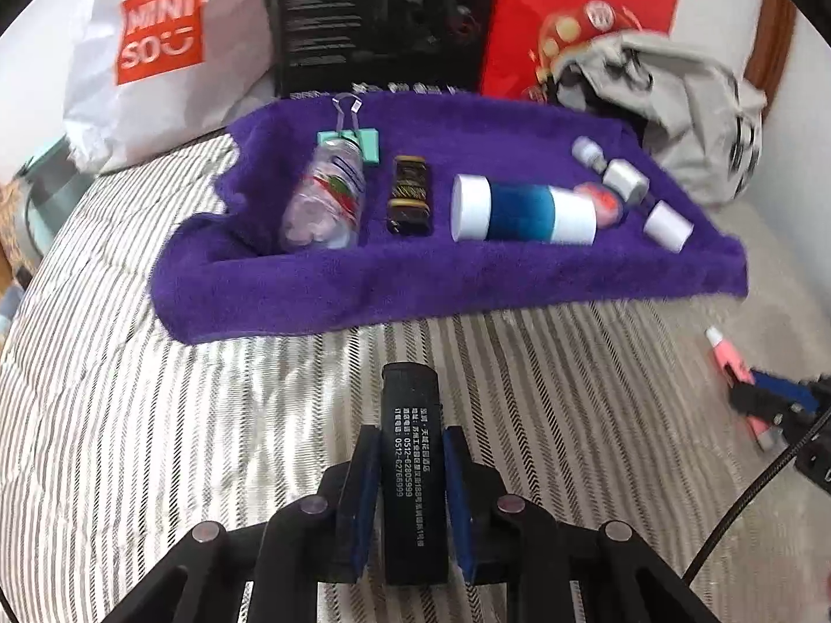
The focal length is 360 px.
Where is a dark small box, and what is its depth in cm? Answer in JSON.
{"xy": [410, 198], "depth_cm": 19.0}
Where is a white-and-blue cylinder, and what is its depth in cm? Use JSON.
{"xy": [523, 212], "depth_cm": 16.0}
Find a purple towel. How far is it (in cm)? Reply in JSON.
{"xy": [474, 285], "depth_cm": 14.8}
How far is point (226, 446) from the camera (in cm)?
12.5
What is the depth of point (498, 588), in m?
0.102
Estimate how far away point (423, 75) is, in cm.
29.1
